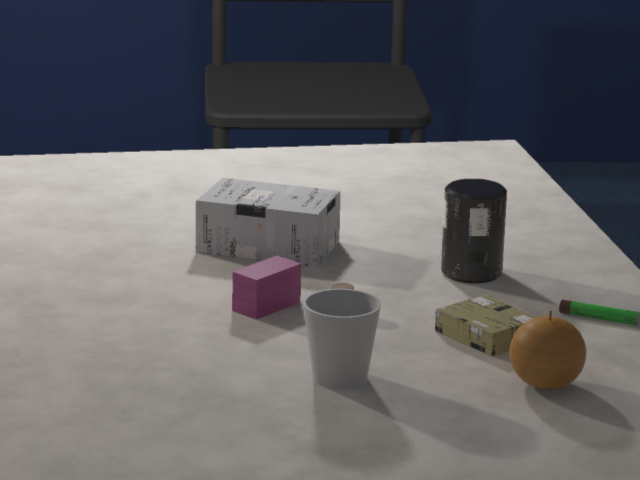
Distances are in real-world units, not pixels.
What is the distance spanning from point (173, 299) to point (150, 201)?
1.171ft

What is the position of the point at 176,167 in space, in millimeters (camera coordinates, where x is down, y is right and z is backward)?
(-102, -202, -2577)

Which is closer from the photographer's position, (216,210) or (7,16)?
(216,210)

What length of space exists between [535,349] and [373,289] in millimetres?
337

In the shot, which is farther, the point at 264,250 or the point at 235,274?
the point at 264,250

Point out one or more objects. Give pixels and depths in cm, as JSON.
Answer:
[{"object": "box", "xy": [267, 221], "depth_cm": 220.9}, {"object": "can", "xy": [473, 230], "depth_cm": 214.4}]

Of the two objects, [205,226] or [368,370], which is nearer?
[368,370]

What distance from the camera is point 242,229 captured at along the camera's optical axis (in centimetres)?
222.2

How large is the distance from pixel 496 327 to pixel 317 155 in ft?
2.407

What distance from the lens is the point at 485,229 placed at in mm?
2145

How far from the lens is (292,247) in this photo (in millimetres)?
2211

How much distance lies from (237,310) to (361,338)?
252 mm

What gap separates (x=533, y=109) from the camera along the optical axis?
4759 mm

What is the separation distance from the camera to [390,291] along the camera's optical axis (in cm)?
214.0

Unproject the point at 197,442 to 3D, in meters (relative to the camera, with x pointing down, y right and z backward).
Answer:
(0.194, -0.117, -1.754)

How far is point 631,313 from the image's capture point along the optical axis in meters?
2.052

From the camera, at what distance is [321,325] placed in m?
1.848

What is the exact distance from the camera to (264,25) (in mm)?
4639
